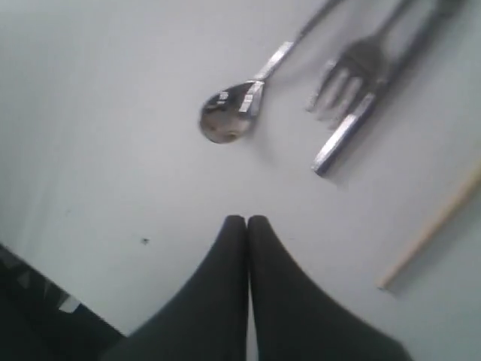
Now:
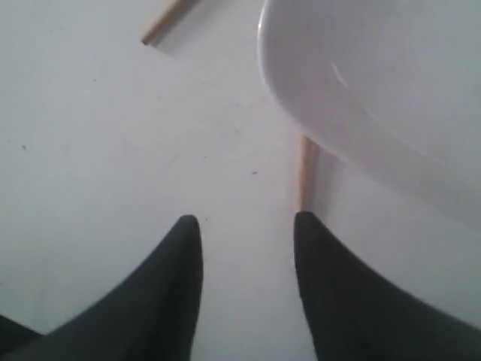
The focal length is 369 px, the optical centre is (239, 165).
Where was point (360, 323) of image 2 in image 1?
on the gripper
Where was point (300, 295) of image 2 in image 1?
on the gripper
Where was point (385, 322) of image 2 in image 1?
on the gripper
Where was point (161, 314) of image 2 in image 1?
on the gripper
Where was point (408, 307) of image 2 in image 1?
on the gripper
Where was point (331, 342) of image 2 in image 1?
on the gripper
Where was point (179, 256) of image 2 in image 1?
on the gripper
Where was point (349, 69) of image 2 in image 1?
out of view
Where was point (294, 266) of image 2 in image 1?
on the gripper
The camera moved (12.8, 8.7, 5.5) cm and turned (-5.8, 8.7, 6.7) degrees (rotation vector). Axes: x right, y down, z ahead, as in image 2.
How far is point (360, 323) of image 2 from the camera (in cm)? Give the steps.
In image 1: it moves with the camera, so can't triangulate
Estimated depth ≈ 7.2 cm
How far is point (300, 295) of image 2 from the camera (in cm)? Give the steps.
In image 1: it moves with the camera, so can't triangulate
Estimated depth ≈ 9.4 cm
